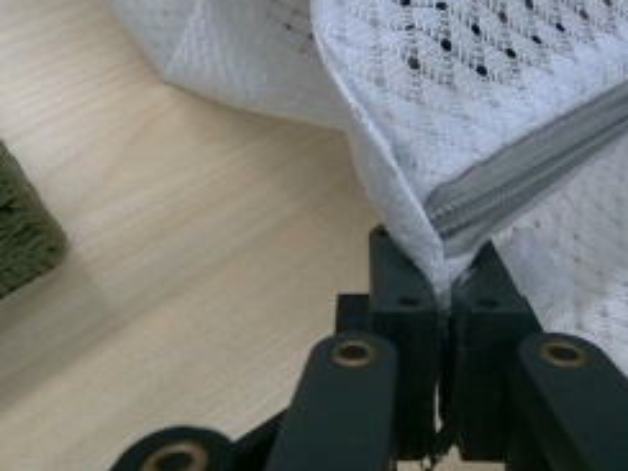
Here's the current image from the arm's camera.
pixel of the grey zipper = <590, 134>
